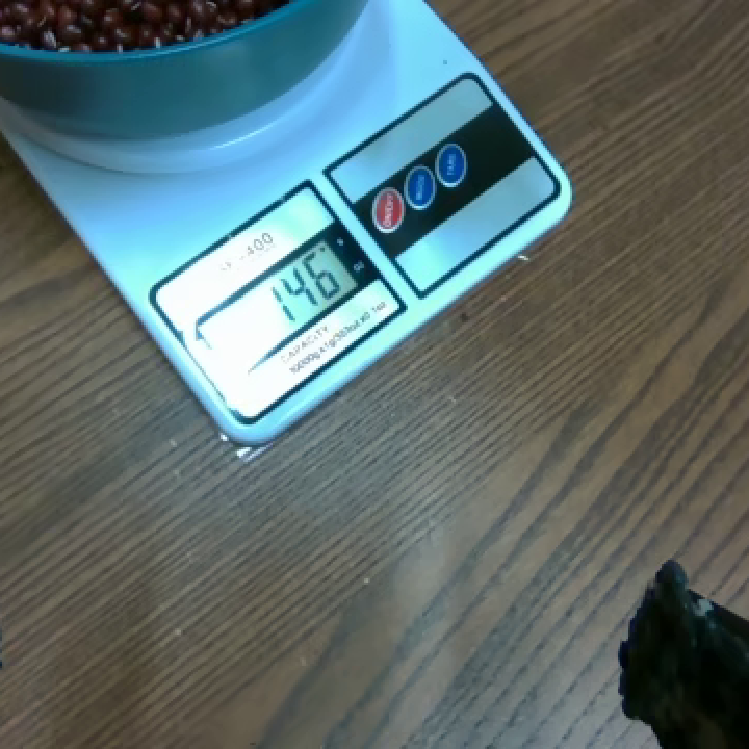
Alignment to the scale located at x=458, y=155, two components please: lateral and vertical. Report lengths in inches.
right by 1.9 inches, up by 1.5 inches
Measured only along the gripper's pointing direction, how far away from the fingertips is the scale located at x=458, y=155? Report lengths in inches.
7.0 inches
